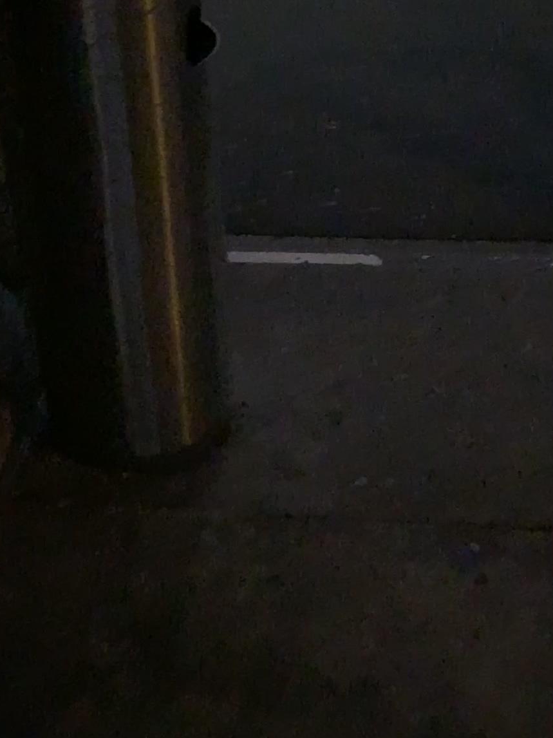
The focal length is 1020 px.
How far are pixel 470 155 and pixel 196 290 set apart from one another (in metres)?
1.89

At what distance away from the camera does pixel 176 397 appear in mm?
1904

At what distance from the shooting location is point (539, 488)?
1939 mm

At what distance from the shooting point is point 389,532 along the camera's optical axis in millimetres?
1858

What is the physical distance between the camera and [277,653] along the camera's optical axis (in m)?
1.66

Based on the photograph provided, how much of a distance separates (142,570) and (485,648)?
23.1 inches

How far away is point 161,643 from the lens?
1678 mm

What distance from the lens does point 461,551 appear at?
182cm

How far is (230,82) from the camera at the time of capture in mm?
3896

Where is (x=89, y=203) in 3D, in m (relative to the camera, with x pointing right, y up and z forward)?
(-0.30, 0.26, 1.62)

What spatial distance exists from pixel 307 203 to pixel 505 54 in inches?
61.8

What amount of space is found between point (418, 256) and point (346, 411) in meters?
0.66

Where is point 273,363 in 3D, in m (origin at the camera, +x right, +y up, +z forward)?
(-0.01, 0.01, 2.25)

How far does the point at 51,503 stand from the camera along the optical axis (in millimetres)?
1923

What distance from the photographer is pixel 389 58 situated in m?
4.13

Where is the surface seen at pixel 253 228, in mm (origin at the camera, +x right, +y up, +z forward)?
(-67, 418, 3010)
